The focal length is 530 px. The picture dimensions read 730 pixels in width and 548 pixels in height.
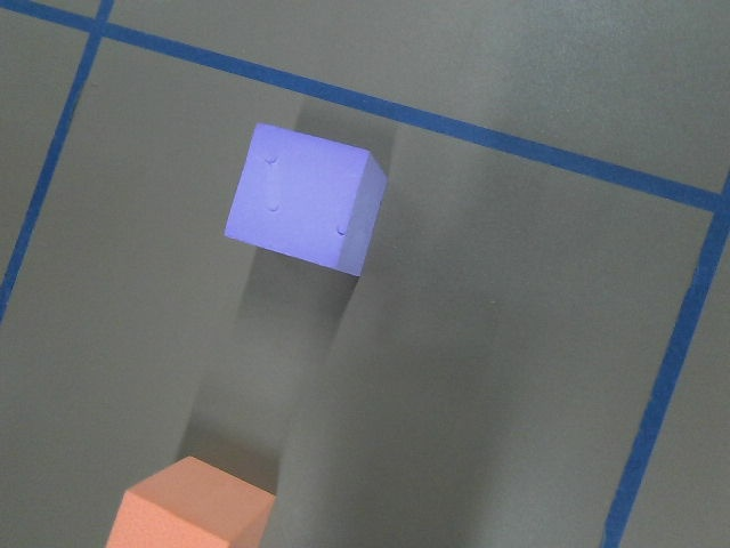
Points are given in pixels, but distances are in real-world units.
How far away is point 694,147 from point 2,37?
45.1 cm

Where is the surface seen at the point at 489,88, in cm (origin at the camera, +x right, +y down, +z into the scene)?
(7.2, -10.6, 30.5)

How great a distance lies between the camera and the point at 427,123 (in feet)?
1.017

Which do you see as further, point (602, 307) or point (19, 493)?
point (19, 493)

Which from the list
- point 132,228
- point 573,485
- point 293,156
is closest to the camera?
point 293,156

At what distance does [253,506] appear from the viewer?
0.962 ft

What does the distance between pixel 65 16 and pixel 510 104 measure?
304mm

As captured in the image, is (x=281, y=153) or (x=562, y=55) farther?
(x=562, y=55)

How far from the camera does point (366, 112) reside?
31.7 cm

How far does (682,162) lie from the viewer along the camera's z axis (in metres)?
0.284

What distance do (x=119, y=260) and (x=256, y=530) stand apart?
7.34 inches

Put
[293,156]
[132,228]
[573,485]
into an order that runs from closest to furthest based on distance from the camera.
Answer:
[293,156], [573,485], [132,228]

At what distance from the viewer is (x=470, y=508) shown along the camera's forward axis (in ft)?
0.963

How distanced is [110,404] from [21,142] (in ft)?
0.623

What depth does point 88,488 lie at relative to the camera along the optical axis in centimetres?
33.5

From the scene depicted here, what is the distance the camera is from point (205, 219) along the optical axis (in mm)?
331

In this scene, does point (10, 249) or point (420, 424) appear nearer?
point (420, 424)

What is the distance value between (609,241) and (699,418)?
0.104 metres

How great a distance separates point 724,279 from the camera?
0.910 feet

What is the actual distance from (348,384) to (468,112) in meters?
0.173

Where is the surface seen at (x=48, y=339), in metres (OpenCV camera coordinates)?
(-0.209, 0.044, 0.346)

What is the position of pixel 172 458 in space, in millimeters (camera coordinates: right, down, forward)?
(-119, 115, 326)

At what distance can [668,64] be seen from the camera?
28.8 centimetres
